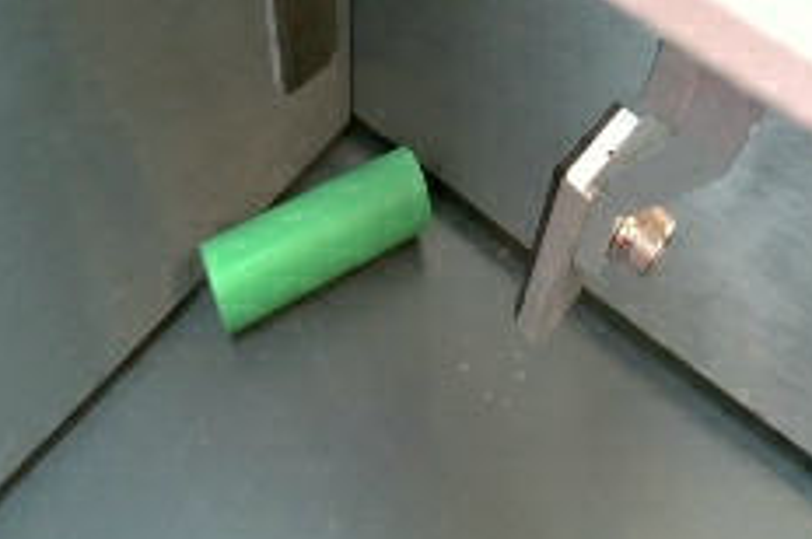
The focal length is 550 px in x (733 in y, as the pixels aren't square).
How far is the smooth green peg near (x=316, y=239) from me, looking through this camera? roughly 0.237 m
